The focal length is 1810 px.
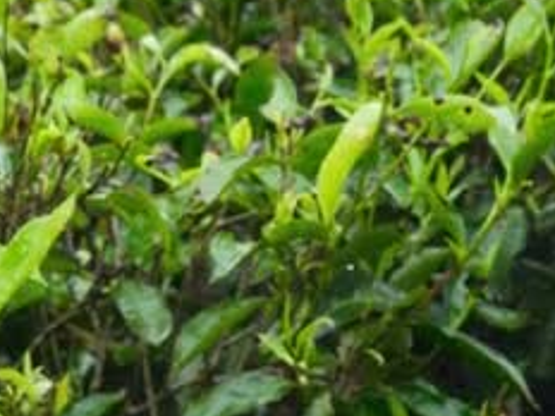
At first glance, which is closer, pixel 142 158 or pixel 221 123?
pixel 142 158

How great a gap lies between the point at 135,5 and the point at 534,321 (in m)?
0.68

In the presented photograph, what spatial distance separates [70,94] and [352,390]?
0.34m

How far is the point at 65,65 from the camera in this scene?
1.61 m

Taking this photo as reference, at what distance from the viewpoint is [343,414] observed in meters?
1.53

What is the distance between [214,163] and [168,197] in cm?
8

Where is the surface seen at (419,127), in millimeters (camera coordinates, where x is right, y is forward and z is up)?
(116, 1465, 65)

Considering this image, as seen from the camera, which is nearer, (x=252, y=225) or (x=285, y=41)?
(x=252, y=225)

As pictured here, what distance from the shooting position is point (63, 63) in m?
1.57

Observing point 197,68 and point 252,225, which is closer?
point 252,225

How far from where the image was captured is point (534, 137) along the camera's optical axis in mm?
1409

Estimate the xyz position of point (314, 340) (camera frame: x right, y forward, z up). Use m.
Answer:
(0.03, 1.52, -0.11)

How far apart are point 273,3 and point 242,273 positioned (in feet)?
2.02

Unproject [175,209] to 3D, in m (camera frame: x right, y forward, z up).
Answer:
(-0.08, 1.46, 0.00)

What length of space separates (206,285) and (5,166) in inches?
8.5

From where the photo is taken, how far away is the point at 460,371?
1.76m

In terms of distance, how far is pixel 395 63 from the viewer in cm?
160

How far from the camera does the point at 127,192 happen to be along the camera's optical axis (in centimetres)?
138

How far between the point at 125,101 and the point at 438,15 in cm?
42

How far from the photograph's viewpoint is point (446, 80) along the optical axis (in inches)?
59.4

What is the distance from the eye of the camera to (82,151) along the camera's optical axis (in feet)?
4.70
